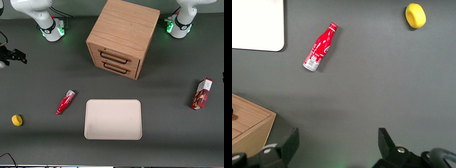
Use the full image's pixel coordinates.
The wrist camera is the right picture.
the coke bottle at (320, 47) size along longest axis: 0.19 m
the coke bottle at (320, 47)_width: 0.05 m
